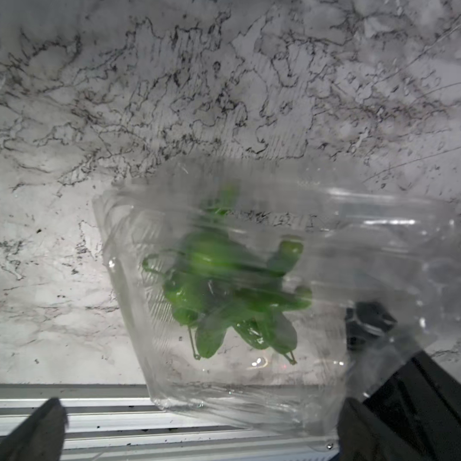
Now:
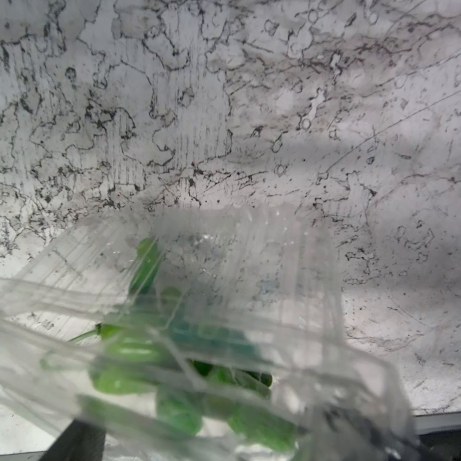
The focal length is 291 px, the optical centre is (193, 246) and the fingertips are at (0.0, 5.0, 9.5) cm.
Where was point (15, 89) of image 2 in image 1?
[173, 64]
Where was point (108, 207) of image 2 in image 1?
[209, 175]
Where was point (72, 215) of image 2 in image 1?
[180, 175]
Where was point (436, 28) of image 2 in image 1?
[436, 110]
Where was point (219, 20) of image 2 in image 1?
[322, 62]
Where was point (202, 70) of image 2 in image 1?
[302, 93]
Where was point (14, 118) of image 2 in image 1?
[164, 86]
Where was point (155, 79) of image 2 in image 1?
[271, 89]
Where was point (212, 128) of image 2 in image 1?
[296, 136]
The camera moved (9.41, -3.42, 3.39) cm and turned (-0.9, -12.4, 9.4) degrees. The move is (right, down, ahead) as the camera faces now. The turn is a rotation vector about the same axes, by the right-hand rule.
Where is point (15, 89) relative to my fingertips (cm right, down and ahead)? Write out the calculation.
In image 1: (173, 64)
Lens distortion: small
Without the rotation = (173, 64) rotated by (0.9, 12.4, -9.4) degrees = (206, 59)
Parallax in x = 206 - 15 = 191 px
Pixels from centre = 206 - 193 = 13 px
Depth = (focal length * move right - pixels from centre * move ahead) / parallax = (291 * 9.41 - 13 * 3.39) / 191 = (2738.31 - 44.07) / 191 = 2694.24 / 191 = 14.1 cm
Right of the camera ≈ -8.7 cm
Down from the camera ≈ -7.2 cm
From the fingertips = (right, down, depth) - fingertips = (-8.7, -7.2, 14.1) - (0.0, 5.0, 9.5) = (-8.7, -12.2, 4.6) cm
Would closing now pinch that exact spot? no
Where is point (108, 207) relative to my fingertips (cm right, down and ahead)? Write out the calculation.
In image 1: (209, 175)
Lens distortion: small
Without the rotation = (209, 175) rotated by (0.9, 12.4, -9.4) degrees = (261, 161)
Parallax in x = 261 - 108 = 153 px
Pixels from centre = 261 - 193 = 68 px
Depth = (focal length * move right - pixels from centre * move ahead) / parallax = (291 * 9.41 - 68 * 3.39) / 153 = (2738.31 - 230.52) / 153 = 2507.79 / 153 = 16.4 cm
Right of the camera = (x - centre x) * depth / focal length = (108 - 193) * 16.4 / 291 = -4.8 cm
Down from the camera = (y - centre y) * depth / focal length = (207 - 246) * 16.4 / 291 = -2.2 cm
From the fingertips = (right, down, depth) - fingertips = (-4.8, -2.2, 16.4) - (0.0, 5.0, 9.5) = (-4.8, -7.2, 6.9) cm
Would closing now pinch that exact spot? no
